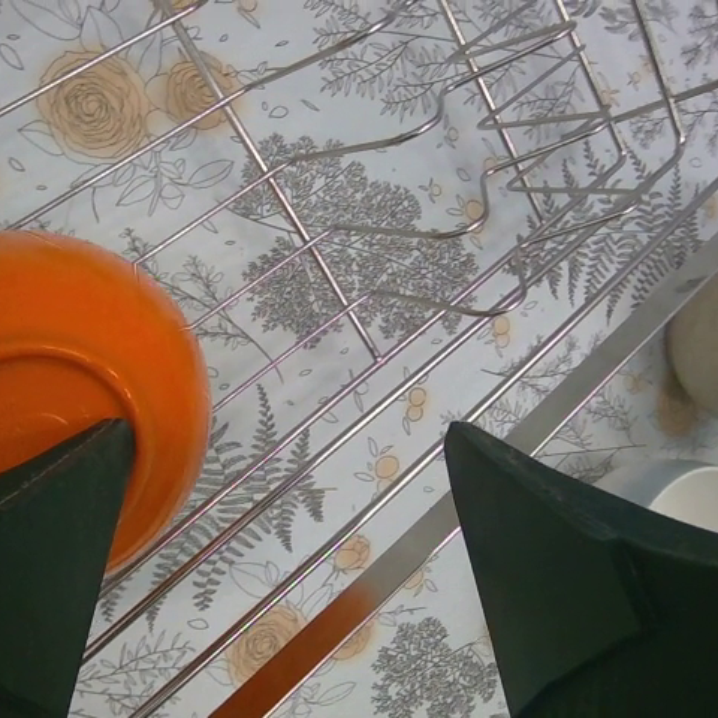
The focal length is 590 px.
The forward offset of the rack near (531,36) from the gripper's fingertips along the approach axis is 230 mm.
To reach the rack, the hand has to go right.
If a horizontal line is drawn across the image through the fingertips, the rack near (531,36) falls above it.
